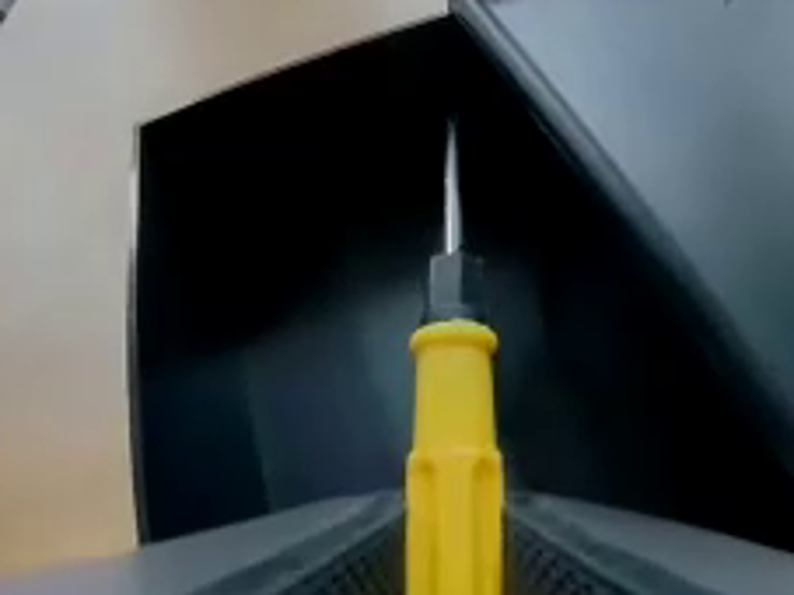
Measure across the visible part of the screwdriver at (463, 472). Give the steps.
Real size ~ 2.0 cm
Edges: (407, 472), (501, 472)
Size in the image = 501 - 407 = 94 px
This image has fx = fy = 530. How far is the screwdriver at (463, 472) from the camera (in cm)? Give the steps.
Depth = focal length * real size / size in the image = 530 * 2.0 / 94 = 11.3 cm
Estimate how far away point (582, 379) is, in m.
0.150
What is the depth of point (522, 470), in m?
0.138
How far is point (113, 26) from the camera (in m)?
0.300
